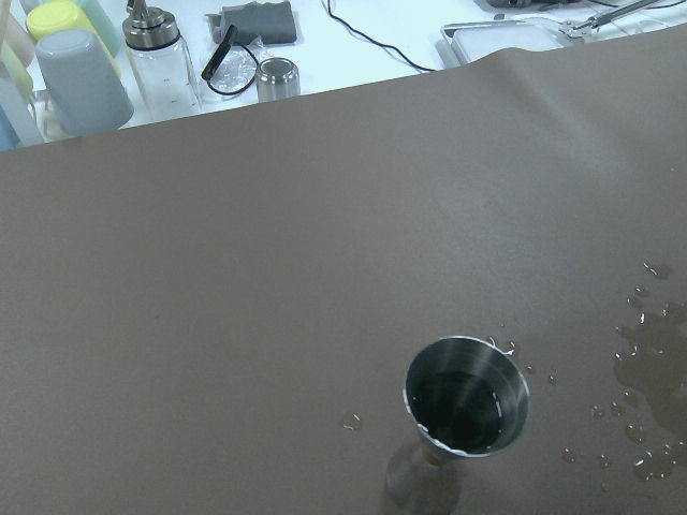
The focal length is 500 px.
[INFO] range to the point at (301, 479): 10.8 in.
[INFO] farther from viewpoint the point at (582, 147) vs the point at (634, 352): The point at (582, 147).
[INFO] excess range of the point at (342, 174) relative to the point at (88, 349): 4.3 in.
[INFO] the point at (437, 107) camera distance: 19.5 in.
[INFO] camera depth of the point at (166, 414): 11.7 in.
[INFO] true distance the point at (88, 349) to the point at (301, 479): 6.4 in.
